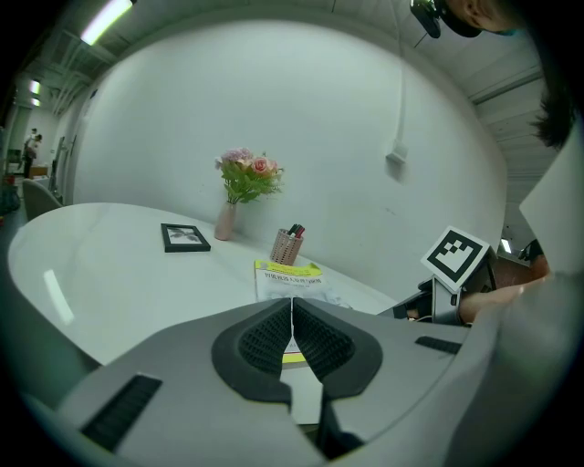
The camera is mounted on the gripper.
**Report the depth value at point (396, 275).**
0.608 metres or so.

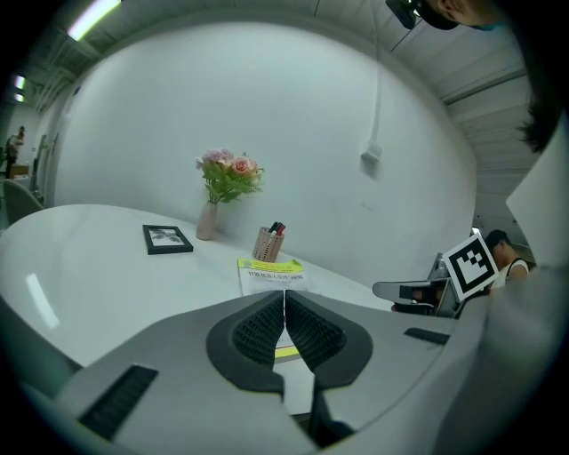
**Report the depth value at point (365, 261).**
0.646 metres or so.

